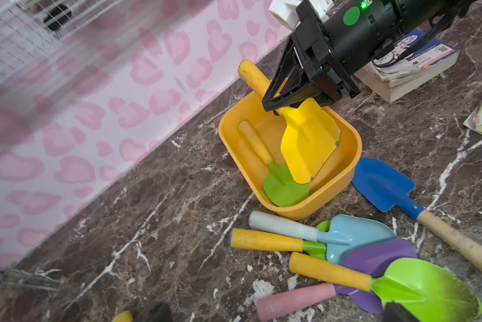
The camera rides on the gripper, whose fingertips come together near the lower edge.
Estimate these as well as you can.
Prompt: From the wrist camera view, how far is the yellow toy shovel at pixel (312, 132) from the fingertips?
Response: 220 mm

